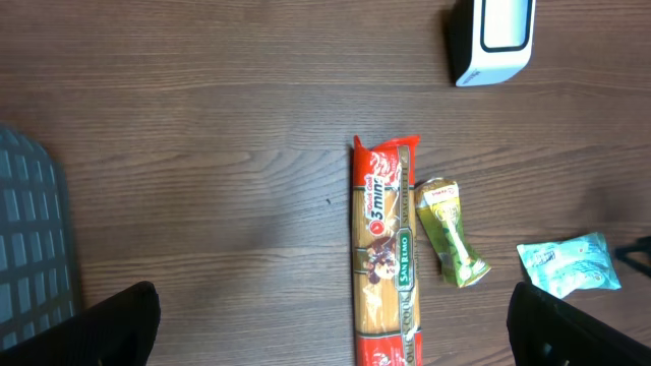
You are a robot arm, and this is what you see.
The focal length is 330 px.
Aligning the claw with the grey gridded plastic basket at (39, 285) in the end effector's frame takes 248 mm to the left and 130 mm down.
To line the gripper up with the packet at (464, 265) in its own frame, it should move 166 mm to the right and 192 mm down.
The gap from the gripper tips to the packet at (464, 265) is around 351 mm.
